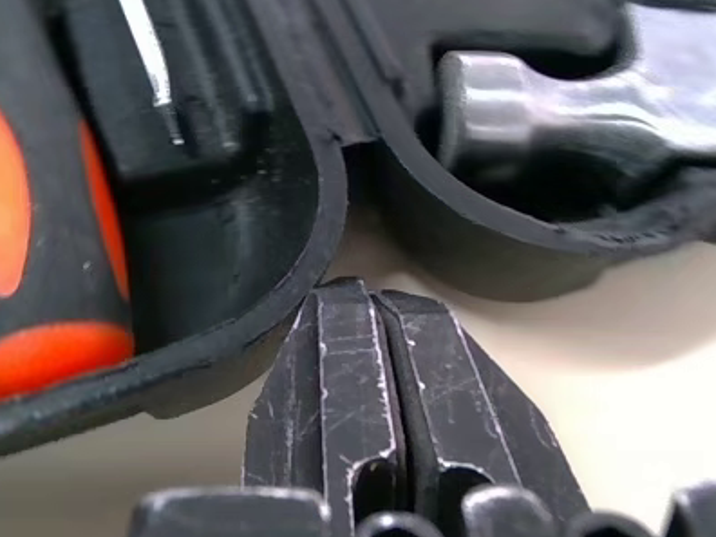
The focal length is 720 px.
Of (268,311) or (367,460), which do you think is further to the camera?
(268,311)

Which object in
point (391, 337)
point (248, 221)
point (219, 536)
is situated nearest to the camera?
point (219, 536)

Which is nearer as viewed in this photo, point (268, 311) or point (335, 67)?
point (268, 311)

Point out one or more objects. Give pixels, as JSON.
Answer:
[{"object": "hammer", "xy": [653, 82]}]

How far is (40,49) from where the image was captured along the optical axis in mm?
125

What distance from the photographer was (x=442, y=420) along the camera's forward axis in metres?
0.068

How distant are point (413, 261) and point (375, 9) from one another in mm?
52

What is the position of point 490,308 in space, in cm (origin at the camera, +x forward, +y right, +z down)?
(13.4, 2.5, 0.7)

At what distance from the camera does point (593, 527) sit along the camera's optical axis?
0.053 m

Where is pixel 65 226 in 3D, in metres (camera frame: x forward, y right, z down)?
(0.110, -0.046, -0.007)

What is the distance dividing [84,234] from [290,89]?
44 millimetres

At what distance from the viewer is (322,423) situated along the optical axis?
66mm

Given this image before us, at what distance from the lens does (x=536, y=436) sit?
2.65 inches

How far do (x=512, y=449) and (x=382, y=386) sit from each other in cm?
1.4

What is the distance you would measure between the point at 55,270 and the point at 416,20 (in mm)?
90

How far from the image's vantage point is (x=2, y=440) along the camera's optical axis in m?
0.087

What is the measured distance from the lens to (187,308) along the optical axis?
0.421 ft

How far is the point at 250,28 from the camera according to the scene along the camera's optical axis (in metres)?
0.135
